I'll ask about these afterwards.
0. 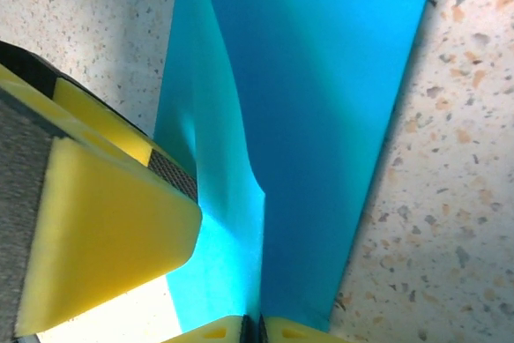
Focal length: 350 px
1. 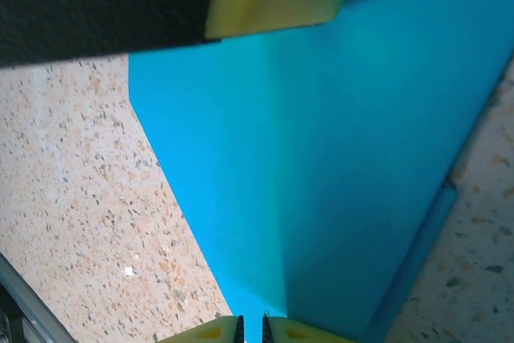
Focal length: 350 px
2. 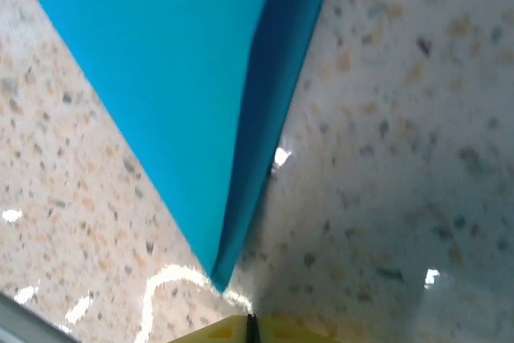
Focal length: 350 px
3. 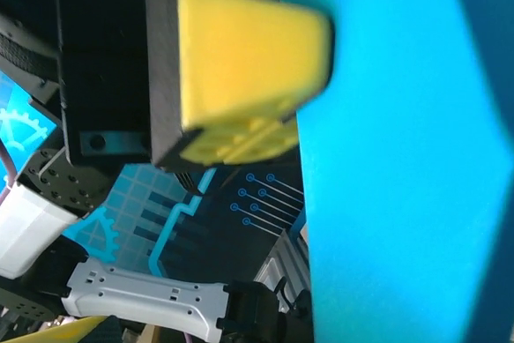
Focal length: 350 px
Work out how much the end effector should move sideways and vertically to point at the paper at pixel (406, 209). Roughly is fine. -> right by 1 in / up by 2 in
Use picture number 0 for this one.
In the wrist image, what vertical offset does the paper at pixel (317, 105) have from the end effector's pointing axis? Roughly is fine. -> up by 2 in
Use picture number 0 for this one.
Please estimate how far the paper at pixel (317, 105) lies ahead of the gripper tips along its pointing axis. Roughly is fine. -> around 1 in
